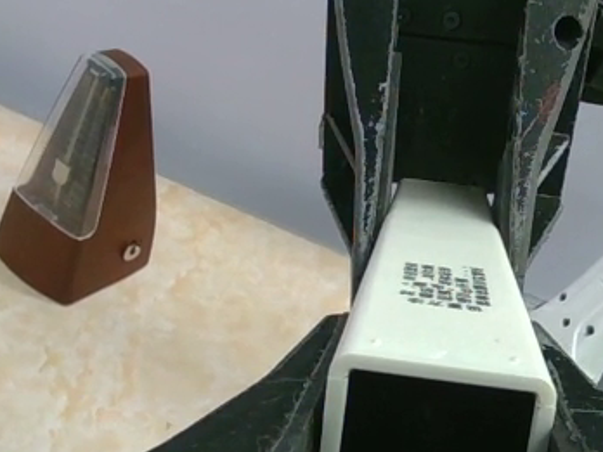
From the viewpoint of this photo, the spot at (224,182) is 35.9 in away.
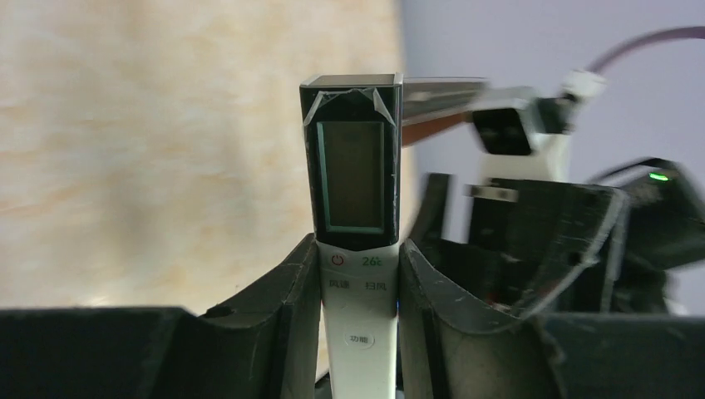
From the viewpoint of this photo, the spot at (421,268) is 4.2 in away.
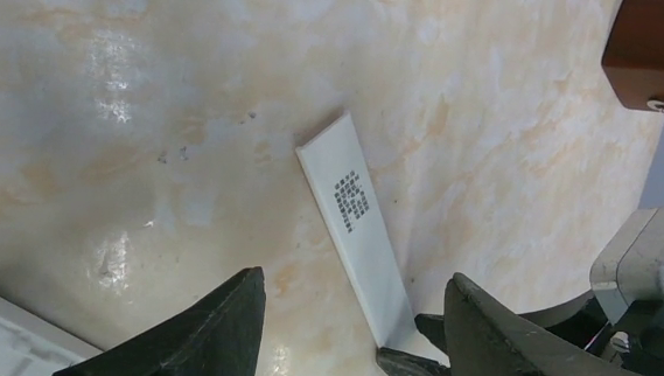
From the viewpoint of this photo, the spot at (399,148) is 9.5 in away.
